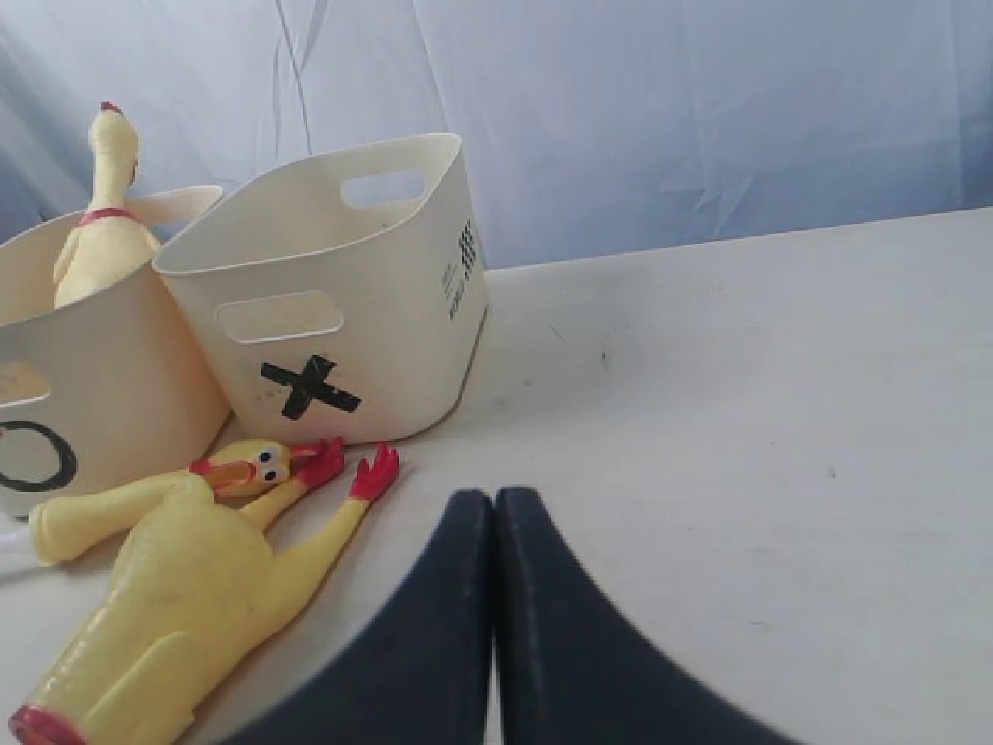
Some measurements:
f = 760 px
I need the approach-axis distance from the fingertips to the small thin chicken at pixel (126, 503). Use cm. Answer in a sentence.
I'd say 29.1 cm.

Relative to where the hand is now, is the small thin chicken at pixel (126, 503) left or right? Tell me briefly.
Left for the small thin chicken at pixel (126, 503).

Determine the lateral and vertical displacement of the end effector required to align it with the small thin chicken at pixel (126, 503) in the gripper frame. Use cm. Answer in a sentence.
Shift 21.2 cm to the left and 17.6 cm down.

